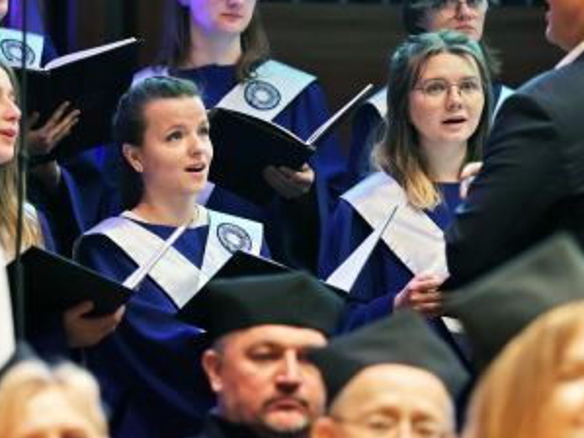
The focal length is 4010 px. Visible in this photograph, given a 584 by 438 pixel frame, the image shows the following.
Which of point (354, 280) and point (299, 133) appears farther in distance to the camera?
point (299, 133)

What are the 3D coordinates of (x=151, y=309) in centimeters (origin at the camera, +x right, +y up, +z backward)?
(-37, -24, -1045)

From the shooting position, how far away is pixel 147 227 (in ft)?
36.0

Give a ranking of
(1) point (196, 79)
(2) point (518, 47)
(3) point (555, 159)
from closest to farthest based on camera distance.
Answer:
(3) point (555, 159), (1) point (196, 79), (2) point (518, 47)

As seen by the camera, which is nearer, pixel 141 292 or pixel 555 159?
pixel 555 159

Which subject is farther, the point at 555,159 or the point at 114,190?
the point at 114,190

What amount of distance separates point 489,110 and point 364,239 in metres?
0.55

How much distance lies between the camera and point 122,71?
1109cm

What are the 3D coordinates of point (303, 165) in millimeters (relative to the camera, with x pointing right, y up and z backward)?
(34, 155, -11588)

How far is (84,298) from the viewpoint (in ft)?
30.5

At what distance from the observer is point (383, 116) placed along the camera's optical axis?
12.3m

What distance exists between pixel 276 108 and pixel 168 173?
1.86 m

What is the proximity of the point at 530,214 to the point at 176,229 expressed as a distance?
8.96 feet

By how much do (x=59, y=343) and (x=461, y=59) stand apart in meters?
2.49

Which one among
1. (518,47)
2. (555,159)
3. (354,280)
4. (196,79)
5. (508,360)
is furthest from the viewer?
(518,47)

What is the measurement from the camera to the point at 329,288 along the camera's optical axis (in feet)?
31.1

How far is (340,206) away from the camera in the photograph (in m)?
11.6

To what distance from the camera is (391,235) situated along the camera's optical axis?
1124 centimetres

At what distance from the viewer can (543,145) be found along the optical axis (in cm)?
842

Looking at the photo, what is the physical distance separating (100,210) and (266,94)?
1.01 meters

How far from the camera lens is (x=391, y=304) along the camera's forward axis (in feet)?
35.3

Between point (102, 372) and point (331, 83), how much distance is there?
538cm

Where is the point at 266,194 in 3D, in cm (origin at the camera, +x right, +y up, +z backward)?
(-7, 7, -1159)
